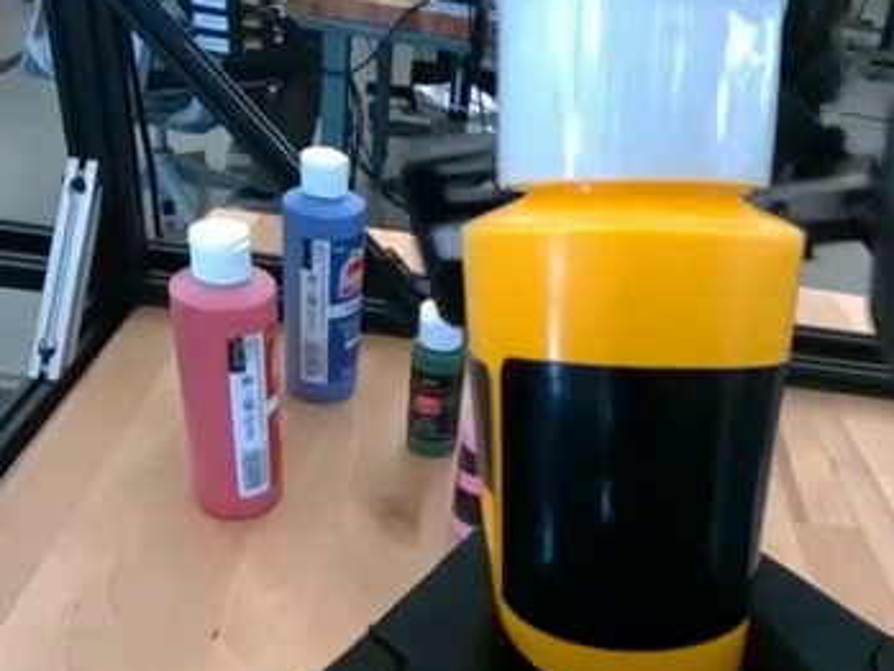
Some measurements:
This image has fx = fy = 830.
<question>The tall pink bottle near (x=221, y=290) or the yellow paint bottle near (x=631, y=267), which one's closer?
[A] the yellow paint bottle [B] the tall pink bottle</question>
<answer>[A]</answer>
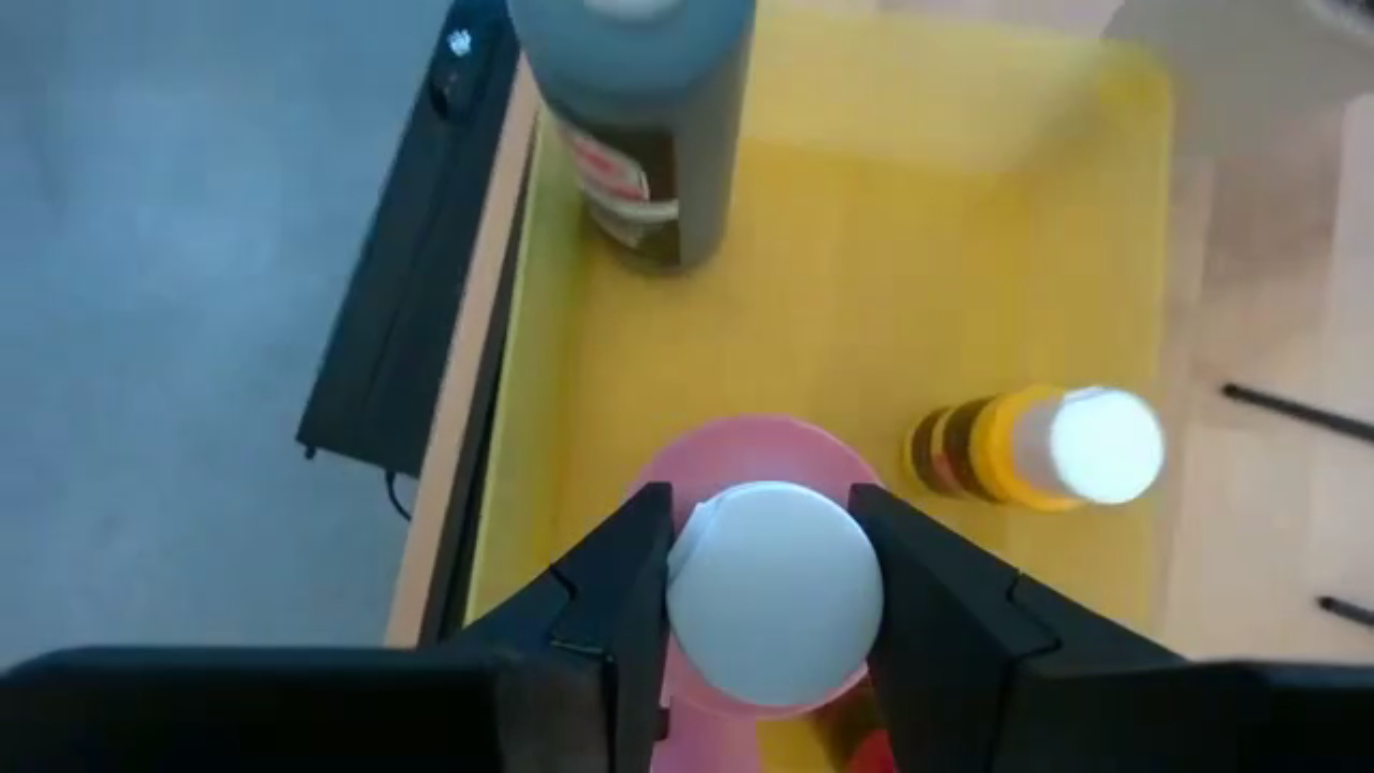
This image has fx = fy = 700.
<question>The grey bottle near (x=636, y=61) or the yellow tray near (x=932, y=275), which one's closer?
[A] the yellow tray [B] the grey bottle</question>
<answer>[B]</answer>
